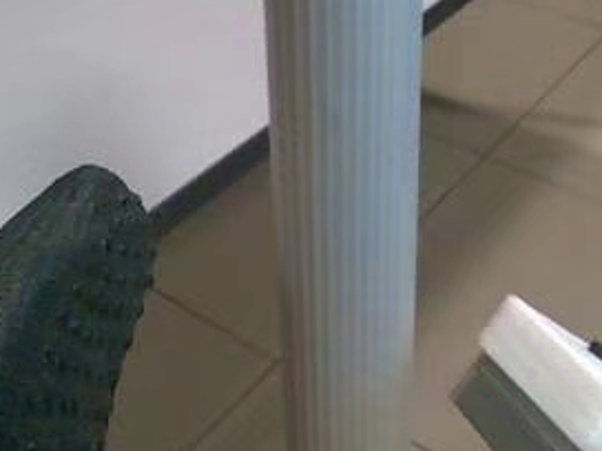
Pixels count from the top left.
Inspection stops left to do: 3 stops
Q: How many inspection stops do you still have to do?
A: 3 stops.
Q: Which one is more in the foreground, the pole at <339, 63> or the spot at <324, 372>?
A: the pole at <339, 63>
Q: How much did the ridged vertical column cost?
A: I can't tell from the photo.
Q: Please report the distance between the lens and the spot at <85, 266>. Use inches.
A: 3.2 inches
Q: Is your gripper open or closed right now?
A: It's open.
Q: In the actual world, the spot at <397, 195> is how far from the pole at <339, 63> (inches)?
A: 0.7 inches
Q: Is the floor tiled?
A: Yes, it is.
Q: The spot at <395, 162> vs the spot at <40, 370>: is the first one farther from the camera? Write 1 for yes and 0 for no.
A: 1
